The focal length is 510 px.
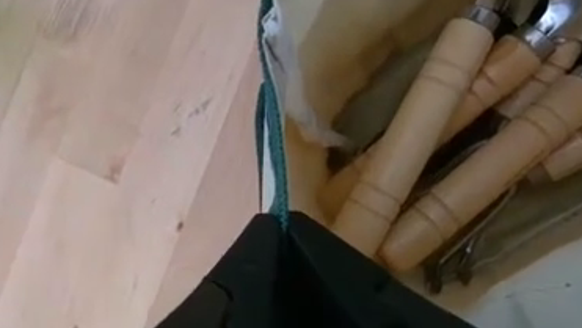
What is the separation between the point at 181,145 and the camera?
266mm

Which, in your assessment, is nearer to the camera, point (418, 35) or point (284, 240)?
point (284, 240)

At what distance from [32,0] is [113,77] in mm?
86

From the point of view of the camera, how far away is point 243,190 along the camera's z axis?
10.06 inches

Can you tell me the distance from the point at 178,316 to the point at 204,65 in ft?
0.720

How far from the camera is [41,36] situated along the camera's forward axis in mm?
296

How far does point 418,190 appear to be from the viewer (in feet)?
0.612

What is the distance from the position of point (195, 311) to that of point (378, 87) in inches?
5.35

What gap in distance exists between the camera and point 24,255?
28.1 cm

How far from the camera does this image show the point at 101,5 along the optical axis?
0.289 m

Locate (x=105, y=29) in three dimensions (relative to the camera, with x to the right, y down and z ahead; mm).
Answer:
(-109, -80, 286)

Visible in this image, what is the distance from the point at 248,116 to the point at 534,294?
146 millimetres

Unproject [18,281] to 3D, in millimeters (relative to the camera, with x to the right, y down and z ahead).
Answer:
(-159, 69, 281)

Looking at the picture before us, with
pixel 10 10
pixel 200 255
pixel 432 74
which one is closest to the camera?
pixel 432 74

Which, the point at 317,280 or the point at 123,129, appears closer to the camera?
the point at 317,280

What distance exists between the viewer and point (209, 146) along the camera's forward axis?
0.861 feet

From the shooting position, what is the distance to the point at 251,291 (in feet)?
0.234
